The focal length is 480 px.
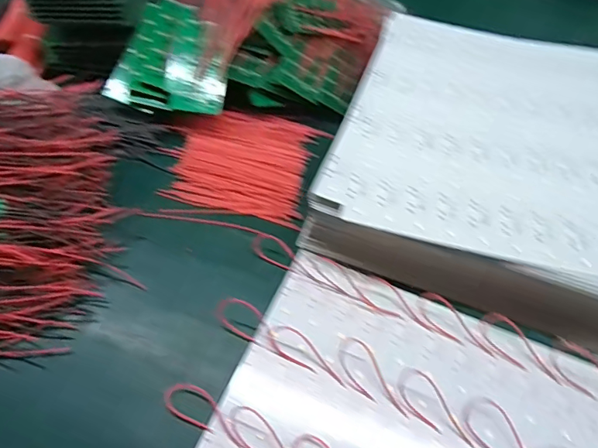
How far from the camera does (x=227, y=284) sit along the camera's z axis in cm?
39.5

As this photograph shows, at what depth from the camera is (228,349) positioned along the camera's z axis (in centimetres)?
36.3

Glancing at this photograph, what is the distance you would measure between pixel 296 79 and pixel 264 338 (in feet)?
0.869

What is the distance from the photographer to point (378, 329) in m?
0.380

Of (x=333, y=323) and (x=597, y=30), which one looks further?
(x=597, y=30)

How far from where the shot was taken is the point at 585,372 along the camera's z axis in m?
0.358

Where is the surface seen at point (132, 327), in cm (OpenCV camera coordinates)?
(-13.2, 8.2, 37.1)

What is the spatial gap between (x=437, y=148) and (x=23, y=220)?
34.5 centimetres

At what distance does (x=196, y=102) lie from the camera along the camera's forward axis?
45.7cm

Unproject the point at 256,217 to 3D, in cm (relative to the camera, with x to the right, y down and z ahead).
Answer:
(-4.0, -0.6, 43.3)

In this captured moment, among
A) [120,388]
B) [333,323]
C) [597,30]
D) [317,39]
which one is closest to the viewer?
[120,388]

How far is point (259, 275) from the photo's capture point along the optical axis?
399mm

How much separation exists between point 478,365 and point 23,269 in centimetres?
35.0

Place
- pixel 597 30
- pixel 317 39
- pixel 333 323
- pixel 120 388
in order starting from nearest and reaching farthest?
pixel 120 388
pixel 333 323
pixel 317 39
pixel 597 30

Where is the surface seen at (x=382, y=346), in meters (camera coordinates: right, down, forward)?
(0.060, 0.091, 0.370)

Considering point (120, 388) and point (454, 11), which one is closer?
point (120, 388)

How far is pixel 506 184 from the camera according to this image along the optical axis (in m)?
0.398

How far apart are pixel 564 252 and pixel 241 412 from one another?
0.253 metres

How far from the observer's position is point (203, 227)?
42.2cm

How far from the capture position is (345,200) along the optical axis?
0.375 metres

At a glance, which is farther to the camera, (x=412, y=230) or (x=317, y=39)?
(x=317, y=39)

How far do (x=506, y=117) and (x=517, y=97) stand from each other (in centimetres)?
3.0

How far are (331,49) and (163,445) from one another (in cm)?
43.0
